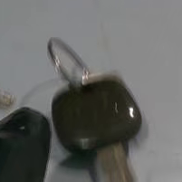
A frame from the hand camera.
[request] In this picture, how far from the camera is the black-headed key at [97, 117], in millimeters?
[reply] about 133 millimeters
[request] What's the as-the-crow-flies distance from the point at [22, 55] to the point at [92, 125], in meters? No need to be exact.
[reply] about 0.05 meters
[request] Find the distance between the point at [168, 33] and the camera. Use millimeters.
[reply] about 191 millimeters
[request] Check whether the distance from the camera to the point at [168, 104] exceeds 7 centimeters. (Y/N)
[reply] Y
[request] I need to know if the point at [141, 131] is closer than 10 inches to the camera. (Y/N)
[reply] Y
